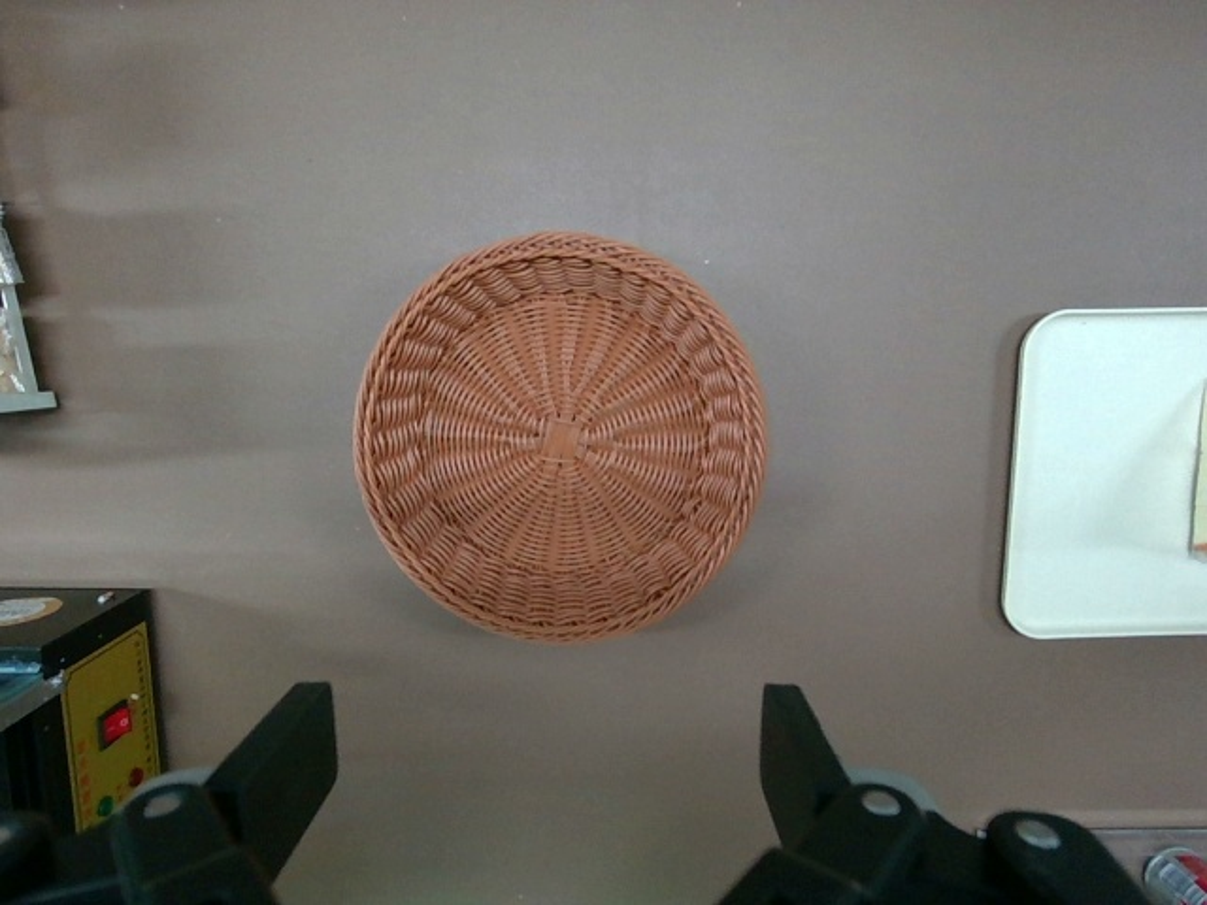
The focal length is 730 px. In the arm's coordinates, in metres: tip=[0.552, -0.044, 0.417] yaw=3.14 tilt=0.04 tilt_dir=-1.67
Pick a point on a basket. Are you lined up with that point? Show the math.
Basket: at (561, 436)
Where the gripper would land: (588, 461)
Gap right in the picture ≈ -0.020 m
Gap up in the picture ≈ 0.020 m
Picture right, in the arm's axes = (cos(yaw), sin(yaw)) = (cos(3.14), sin(3.14)) = (-1.000, 0.002)
Picture up, in the arm's axes = (-sin(yaw), cos(yaw)) = (-0.002, -1.000)
Move = gap right × picture right + gap up × picture up = -0.020 × (-1.000, 0.002) + 0.020 × (-0.002, -1.000) = (0.020, -0.020) m
Target = tip + move = (0.552, -0.044) + (0.020, -0.020) = (0.572, -0.064) m
Distance to move = √(0.020² + (-0.020)²) = 0.028 m
Lined up (within 0.02 m)? 0.028 ≥ 0.02, so no
